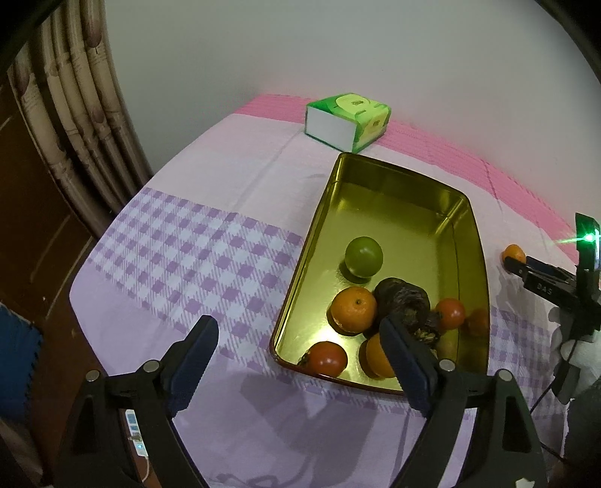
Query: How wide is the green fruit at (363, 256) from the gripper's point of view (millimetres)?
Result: About 36 mm.
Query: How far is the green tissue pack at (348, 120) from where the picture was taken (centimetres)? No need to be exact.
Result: About 29 cm.
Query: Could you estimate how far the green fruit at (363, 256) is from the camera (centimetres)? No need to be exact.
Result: About 20 cm.
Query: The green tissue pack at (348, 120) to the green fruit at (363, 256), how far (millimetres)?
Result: About 218 mm.
